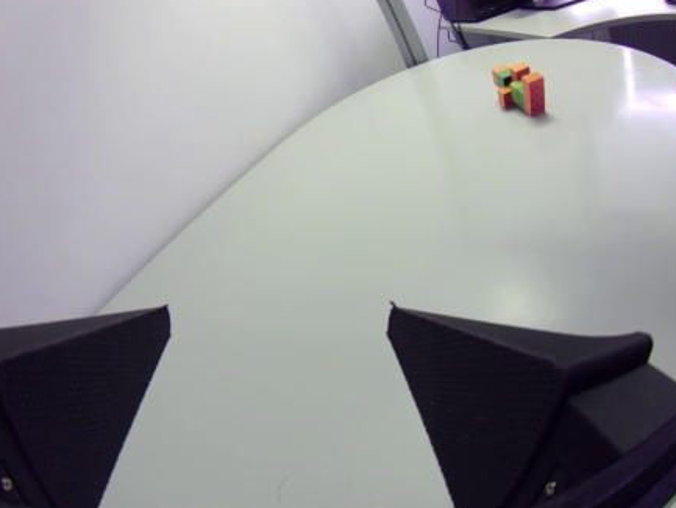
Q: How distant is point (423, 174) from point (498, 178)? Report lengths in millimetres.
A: 112 millimetres.
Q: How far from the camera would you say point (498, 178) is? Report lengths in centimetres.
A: 39.4 centimetres.
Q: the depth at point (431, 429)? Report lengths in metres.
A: 0.091 metres.
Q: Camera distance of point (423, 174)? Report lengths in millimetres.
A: 471 millimetres.
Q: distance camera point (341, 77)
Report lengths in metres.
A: 1.017 metres.
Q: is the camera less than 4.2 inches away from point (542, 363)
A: Yes.
